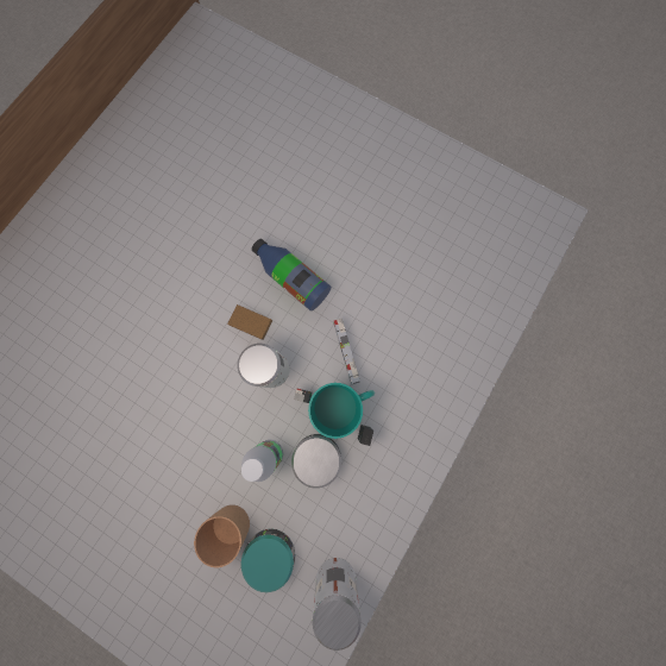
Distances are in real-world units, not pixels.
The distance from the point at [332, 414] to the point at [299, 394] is 8.2 cm.
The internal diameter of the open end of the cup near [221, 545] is 6.7 cm.
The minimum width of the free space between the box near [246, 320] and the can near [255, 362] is 2.5 cm.
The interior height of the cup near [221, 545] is 7.0 cm.
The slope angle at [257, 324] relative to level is 0 deg.
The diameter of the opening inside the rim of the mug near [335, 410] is 7.7 cm.
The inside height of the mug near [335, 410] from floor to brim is 10.7 cm.
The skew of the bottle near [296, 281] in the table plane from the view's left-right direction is 41 deg.
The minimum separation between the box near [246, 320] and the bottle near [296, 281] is 5.8 cm.
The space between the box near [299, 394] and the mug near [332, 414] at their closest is 0.6 cm.
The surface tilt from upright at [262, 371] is 90 deg.
